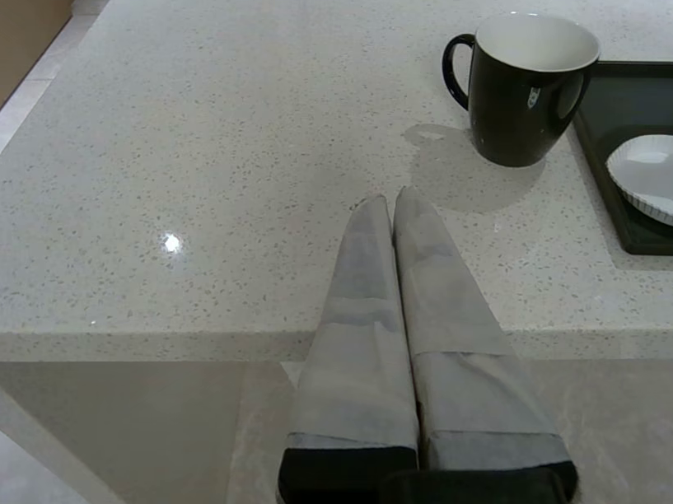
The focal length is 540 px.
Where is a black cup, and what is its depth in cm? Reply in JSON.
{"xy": [519, 87], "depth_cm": 38.0}
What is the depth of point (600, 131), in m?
0.47
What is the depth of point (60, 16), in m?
2.51
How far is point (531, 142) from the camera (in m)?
0.42
